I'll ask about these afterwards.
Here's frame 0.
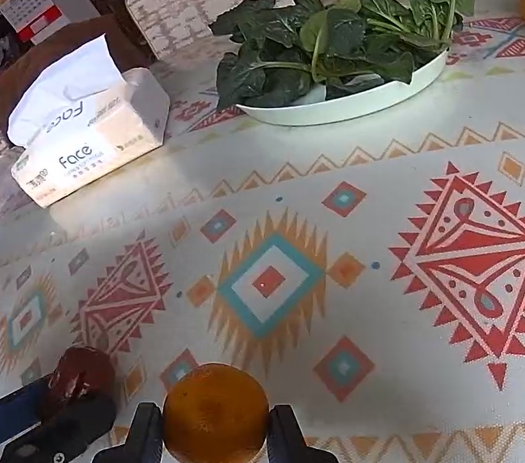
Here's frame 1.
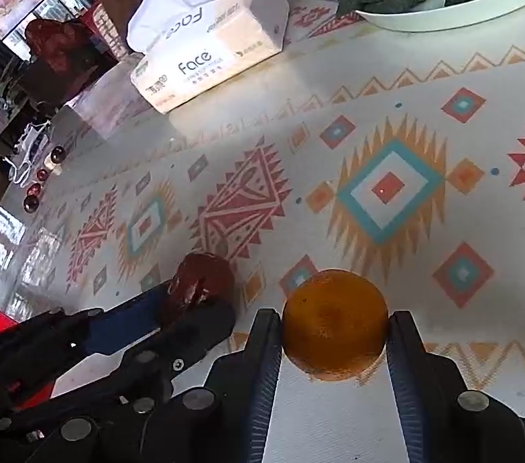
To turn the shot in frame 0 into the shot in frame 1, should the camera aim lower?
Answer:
Yes.
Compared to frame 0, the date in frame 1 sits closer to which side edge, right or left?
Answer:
Right.
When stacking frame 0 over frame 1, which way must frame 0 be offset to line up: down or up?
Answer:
Up.
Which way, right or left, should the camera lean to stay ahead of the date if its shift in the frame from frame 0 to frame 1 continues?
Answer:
Right.
